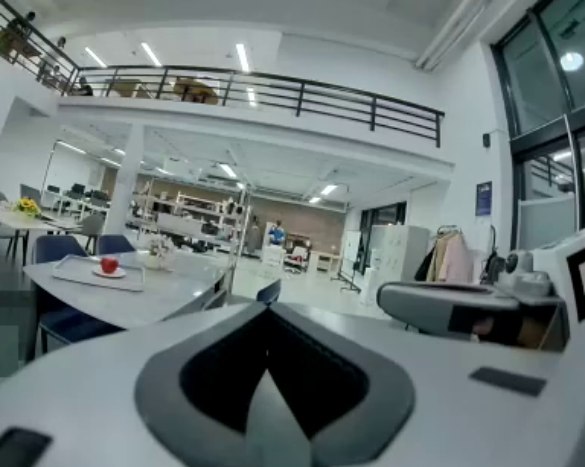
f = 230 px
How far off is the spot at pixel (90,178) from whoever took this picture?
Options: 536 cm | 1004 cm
536 cm
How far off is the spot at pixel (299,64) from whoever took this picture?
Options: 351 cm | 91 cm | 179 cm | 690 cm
351 cm
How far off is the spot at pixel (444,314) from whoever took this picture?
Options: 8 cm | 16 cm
16 cm
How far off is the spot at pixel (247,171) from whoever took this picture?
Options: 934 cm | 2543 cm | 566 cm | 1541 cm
566 cm
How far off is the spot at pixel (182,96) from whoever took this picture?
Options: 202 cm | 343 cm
343 cm
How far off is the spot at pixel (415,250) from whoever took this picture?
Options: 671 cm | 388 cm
388 cm
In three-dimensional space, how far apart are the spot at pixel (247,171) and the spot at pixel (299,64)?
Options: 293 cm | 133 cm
293 cm
